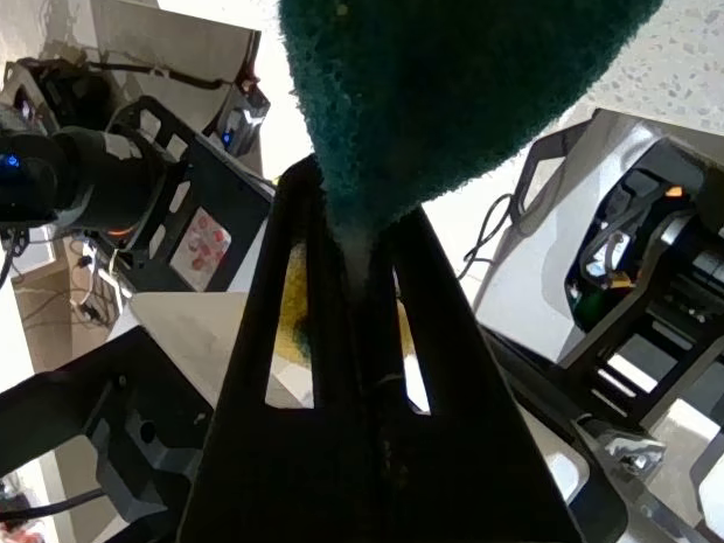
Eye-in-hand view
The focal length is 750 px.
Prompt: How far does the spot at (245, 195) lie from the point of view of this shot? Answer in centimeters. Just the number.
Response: 58.0

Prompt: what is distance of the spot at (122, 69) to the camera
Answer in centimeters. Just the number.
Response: 224.6

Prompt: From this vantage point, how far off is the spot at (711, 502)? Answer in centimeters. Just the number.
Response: 111.1

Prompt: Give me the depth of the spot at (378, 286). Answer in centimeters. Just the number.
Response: 10.5

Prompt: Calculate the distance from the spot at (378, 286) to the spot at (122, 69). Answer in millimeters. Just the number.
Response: 2356

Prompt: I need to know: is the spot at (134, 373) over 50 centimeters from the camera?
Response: No.

